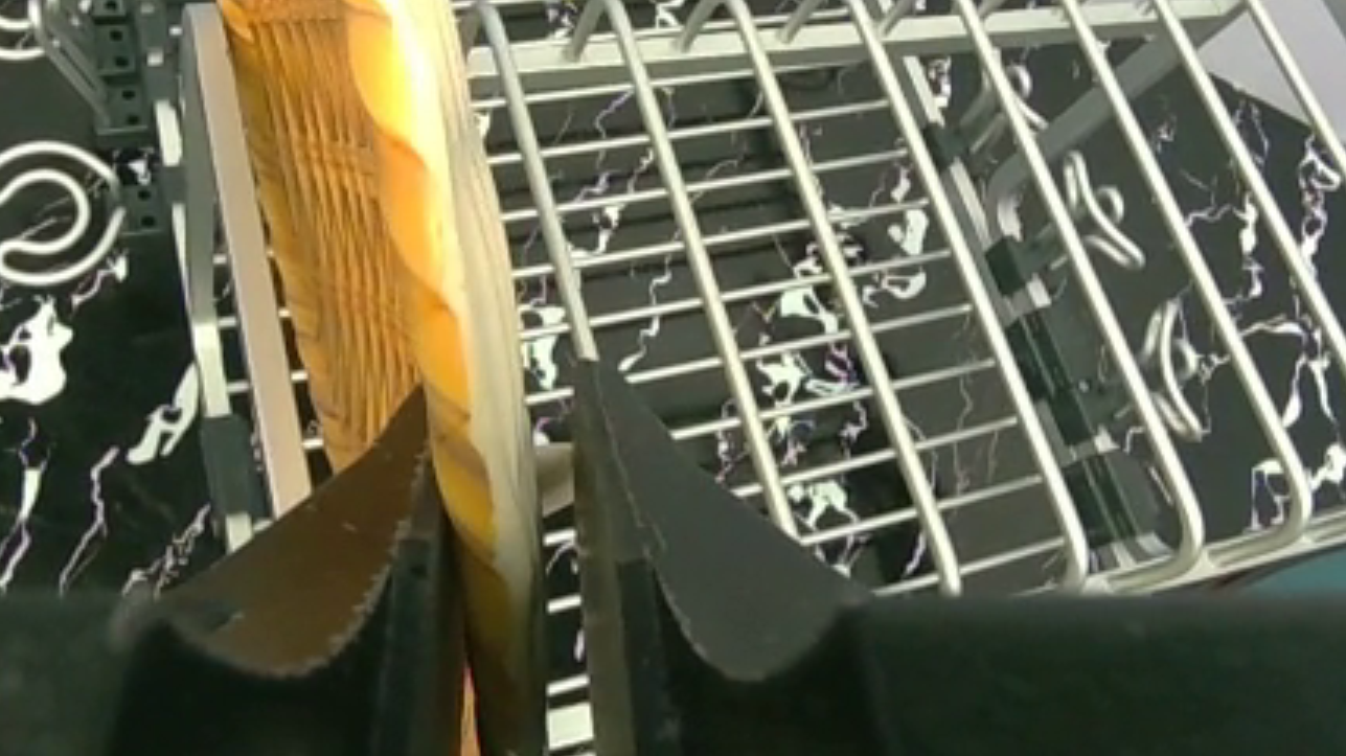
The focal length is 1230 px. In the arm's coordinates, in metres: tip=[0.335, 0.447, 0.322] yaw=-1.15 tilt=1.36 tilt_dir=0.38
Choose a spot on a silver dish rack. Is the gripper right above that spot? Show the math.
Silver dish rack: pixel (911, 265)
Spot straight below the gripper: (348, 703)
Error right in the picture ≈ 0.234 m
Error up in the picture ≈ 0.187 m
Picture right, in the arm's axes = (cos(yaw), sin(yaw)) = (cos(-1.15), sin(-1.15)) = (0.408, -0.913)
Picture up, in the arm's axes = (-sin(yaw), cos(yaw)) = (0.913, 0.408)
Move = error right × picture right + error up × picture up = 0.234 × (0.408, -0.913) + 0.187 × (0.913, 0.408) = (0.266, -0.137) m
Goal = tip + move = (0.335, 0.447) + (0.266, -0.137) = (0.601, 0.310) m
Length of the move = √(0.266² + (-0.137)²) = 0.299 m
Lined up (within 0.02 m)? 0.299 ≥ 0.02, so no
